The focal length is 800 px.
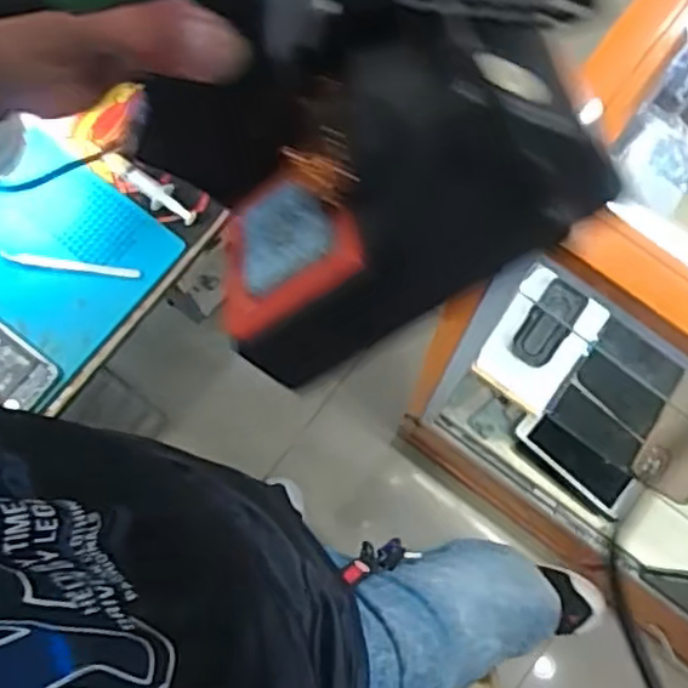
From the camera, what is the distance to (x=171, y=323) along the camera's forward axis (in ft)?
5.088

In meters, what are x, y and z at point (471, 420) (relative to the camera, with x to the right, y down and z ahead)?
(0.193, 0.116, 1.202)

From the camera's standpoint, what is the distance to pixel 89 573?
1.222ft

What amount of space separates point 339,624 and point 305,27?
0.498 metres

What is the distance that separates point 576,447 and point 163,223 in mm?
665

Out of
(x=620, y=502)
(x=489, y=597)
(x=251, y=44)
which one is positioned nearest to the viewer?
(x=251, y=44)

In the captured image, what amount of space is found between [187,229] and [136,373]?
0.742 meters

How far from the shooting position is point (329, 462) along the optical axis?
1518 mm

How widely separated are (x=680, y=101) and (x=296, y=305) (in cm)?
62.9

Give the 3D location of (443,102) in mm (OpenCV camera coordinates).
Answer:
(24, -59, 195)

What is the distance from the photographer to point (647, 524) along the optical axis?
47.49 inches

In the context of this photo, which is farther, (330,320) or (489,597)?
(489,597)

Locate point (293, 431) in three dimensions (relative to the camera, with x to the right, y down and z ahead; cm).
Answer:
(-9.8, 16.9, 154.0)

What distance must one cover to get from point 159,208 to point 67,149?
134 millimetres

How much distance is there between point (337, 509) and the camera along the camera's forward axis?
149.6 centimetres

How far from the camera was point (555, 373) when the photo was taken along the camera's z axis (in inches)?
37.15

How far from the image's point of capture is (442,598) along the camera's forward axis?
743 mm

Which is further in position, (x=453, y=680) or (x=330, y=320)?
(x=453, y=680)

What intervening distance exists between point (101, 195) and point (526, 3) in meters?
0.740

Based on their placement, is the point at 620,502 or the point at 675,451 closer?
the point at 675,451

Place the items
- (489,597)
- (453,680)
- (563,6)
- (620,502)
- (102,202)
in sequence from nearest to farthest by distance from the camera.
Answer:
(563,6)
(453,680)
(489,597)
(102,202)
(620,502)

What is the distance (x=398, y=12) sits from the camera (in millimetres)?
201

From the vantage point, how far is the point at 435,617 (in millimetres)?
719
